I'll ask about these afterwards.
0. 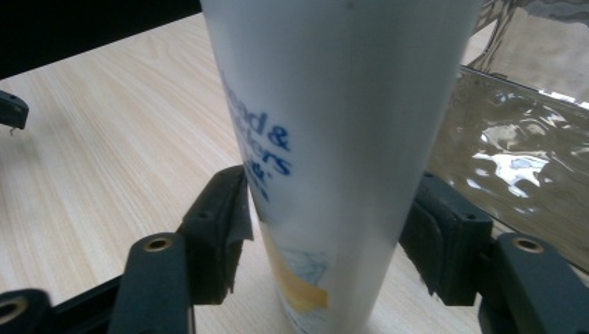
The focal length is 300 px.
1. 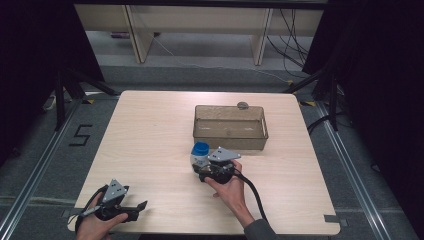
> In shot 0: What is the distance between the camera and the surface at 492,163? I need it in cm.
14.4 cm
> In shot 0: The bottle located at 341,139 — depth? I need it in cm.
4.3 cm
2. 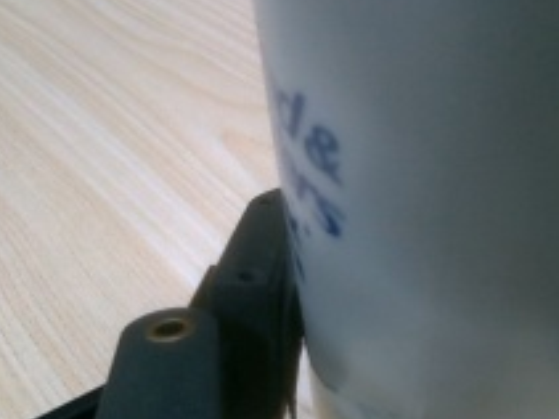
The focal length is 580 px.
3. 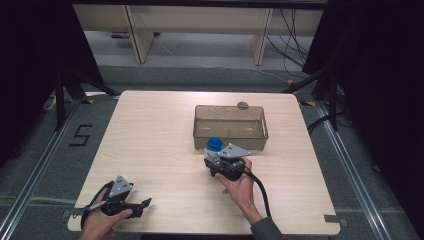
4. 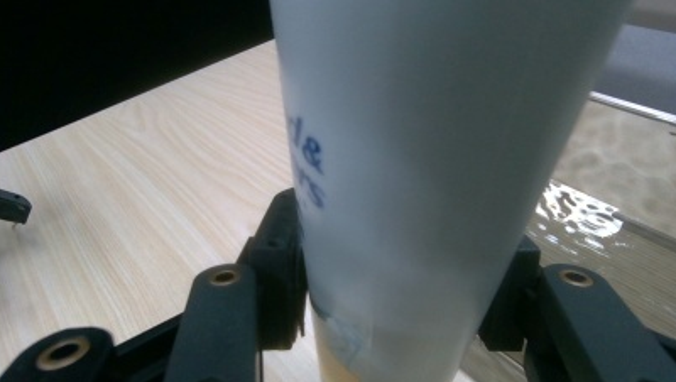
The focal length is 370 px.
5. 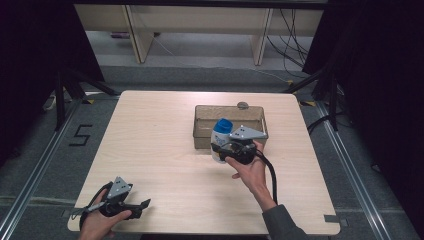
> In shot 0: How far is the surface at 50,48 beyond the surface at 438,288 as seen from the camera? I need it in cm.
30.8 cm
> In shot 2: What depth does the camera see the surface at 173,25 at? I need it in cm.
29.8 cm
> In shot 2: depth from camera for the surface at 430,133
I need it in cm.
4.1 cm
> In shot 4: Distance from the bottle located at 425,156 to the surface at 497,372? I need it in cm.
19.8 cm
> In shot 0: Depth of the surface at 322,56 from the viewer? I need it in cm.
3.5 cm
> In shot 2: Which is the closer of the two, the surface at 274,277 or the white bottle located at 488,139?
the white bottle located at 488,139
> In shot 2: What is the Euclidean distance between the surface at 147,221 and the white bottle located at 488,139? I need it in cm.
18.4 cm
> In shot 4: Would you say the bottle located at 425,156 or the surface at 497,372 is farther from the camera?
the surface at 497,372
